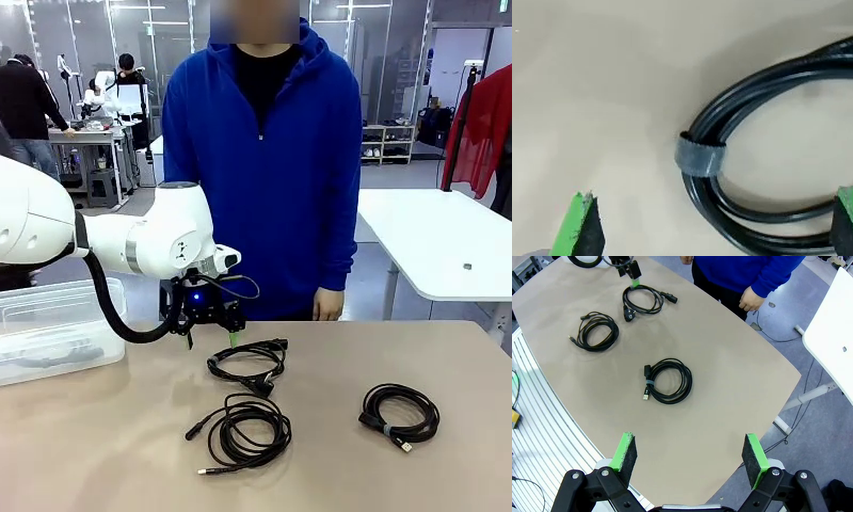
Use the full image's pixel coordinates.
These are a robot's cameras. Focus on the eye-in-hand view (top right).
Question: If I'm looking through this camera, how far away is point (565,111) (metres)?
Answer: 0.18

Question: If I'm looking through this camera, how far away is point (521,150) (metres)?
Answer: 0.19

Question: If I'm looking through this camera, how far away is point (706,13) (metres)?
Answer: 0.17

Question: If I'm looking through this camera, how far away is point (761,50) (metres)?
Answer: 0.18

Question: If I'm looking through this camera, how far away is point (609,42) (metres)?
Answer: 0.17

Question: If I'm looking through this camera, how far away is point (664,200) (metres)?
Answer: 0.20

